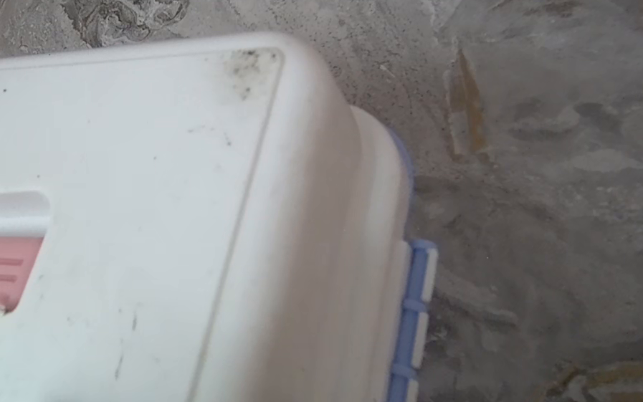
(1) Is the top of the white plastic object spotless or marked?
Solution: It is marked with dark smudges and specks.
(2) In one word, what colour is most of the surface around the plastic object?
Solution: Grey
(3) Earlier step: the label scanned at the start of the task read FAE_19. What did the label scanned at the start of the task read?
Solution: The label read FAE_19.
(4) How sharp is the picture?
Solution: Slightly blurry and soft
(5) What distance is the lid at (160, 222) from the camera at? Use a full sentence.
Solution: The estimated depth of the lid at (160, 222) from the camera is 9.5 centimetres.
